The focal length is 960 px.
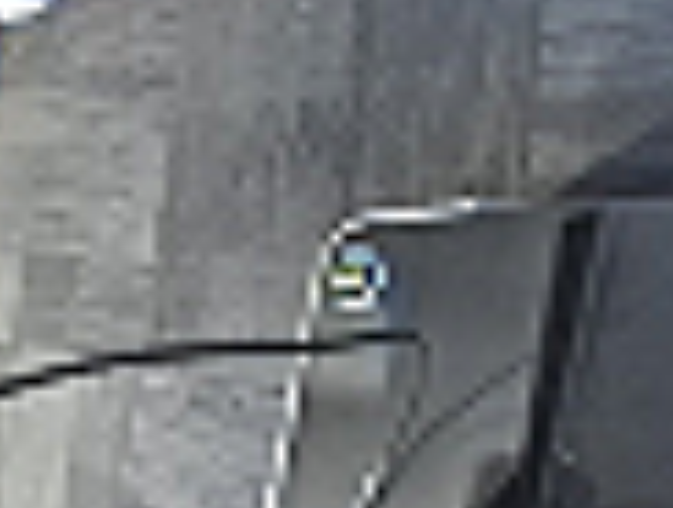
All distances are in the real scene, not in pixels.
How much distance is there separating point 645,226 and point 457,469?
22.5 cm

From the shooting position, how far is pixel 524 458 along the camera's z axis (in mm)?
671

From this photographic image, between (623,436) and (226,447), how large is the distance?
70.1cm

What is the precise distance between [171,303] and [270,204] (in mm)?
227

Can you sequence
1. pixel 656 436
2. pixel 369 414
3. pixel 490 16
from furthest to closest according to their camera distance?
pixel 490 16
pixel 369 414
pixel 656 436

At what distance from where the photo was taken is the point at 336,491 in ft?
2.520

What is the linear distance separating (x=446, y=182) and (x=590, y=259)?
1.310 ft

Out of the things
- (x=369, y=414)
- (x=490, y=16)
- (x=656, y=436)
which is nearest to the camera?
(x=656, y=436)

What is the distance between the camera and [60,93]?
164.8 cm

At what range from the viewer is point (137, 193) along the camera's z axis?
57.70 inches

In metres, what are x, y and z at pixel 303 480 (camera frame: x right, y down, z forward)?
(-0.028, 0.188, 0.794)

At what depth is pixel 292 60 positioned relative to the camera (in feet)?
4.217

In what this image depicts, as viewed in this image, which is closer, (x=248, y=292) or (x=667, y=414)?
(x=667, y=414)

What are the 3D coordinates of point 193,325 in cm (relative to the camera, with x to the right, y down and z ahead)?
(-20.0, 10.1, 133.9)

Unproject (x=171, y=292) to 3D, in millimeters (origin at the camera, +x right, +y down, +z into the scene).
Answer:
(-238, 56, 1380)

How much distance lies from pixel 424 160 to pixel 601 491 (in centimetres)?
55.4

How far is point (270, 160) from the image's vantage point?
1.287 meters

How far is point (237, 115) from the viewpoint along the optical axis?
133.9 centimetres

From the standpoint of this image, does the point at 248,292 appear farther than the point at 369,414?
Yes

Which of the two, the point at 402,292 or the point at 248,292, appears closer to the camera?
the point at 402,292

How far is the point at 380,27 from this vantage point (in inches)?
47.32

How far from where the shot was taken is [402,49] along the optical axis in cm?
117.2

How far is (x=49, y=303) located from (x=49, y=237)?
113 mm
